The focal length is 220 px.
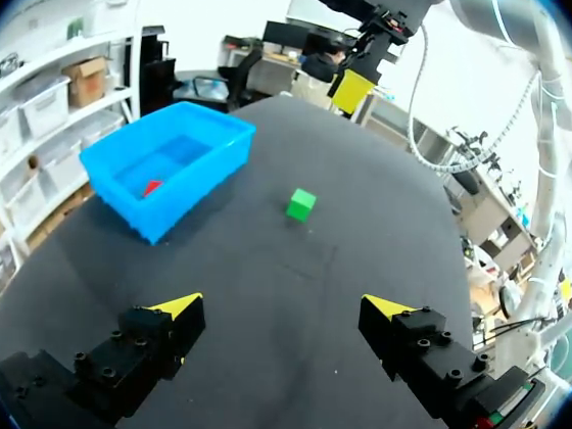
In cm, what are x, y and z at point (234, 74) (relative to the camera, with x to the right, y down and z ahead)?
(-31.5, -87.5, 110.8)

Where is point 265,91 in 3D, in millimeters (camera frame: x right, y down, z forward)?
(-300, -1814, 2799)

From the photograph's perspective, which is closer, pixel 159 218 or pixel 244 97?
pixel 159 218

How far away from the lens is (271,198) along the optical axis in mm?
324

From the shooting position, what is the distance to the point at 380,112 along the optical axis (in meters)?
2.359

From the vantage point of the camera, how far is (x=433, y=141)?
6.973ft

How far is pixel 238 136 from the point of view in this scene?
11.35 inches

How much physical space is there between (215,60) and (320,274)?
107.13 inches

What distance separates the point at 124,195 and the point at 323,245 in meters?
0.249

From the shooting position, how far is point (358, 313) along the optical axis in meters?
0.231

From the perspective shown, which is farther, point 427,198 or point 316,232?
point 427,198

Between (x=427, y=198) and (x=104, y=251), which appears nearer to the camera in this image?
(x=104, y=251)

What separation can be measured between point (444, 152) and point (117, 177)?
296.4 cm

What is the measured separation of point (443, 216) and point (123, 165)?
73.2 centimetres

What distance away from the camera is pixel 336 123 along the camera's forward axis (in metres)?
0.673

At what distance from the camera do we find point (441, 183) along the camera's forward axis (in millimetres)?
656

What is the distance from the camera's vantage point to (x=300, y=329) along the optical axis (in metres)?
0.201
